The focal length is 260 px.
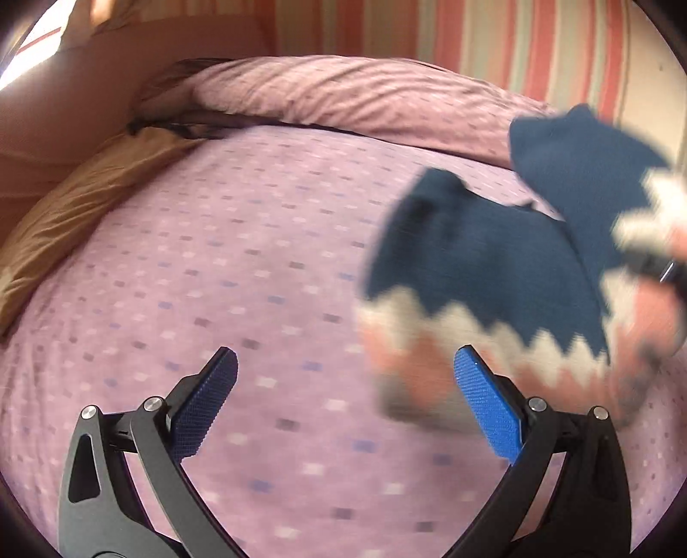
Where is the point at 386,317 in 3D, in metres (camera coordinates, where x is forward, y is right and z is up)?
(0.170, 0.028, -0.027)

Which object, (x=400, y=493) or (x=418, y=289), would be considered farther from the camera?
(x=418, y=289)

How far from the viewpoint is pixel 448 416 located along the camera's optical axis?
140 millimetres

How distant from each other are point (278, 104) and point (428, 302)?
1.902 feet

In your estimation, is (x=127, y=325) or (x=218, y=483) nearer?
(x=218, y=483)

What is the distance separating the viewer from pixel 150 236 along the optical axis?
0.306 metres

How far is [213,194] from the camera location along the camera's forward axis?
375 millimetres

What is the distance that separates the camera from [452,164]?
452 millimetres

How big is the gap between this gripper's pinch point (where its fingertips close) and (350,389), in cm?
6.5

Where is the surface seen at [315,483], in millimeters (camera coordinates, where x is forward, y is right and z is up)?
(126, -17, -128)

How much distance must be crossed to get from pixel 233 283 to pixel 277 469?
0.569ft

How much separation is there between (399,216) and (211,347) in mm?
200

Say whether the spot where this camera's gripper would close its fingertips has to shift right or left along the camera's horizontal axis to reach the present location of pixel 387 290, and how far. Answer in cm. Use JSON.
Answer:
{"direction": "right", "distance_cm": 3.1}

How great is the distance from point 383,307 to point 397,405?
6.5 centimetres

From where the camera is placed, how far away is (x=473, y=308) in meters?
0.182

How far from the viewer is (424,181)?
296 millimetres

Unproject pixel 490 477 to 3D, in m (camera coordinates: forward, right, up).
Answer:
(0.118, 0.098, -0.135)

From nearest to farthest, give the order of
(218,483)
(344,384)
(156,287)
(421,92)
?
(218,483) < (344,384) < (156,287) < (421,92)

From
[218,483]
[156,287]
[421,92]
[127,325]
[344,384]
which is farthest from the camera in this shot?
[421,92]

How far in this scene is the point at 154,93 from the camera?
56.3 cm

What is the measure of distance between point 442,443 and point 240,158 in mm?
542

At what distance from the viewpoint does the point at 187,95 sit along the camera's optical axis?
548 mm

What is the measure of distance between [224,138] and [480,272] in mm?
663

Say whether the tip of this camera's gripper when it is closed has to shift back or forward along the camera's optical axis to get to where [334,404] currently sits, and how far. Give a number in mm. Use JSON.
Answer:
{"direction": "forward", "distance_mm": 37}

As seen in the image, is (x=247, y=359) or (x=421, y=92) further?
(x=421, y=92)

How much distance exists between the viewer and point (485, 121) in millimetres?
440

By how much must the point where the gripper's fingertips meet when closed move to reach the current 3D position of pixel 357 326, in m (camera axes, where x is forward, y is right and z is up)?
(0.085, 0.012, -0.007)
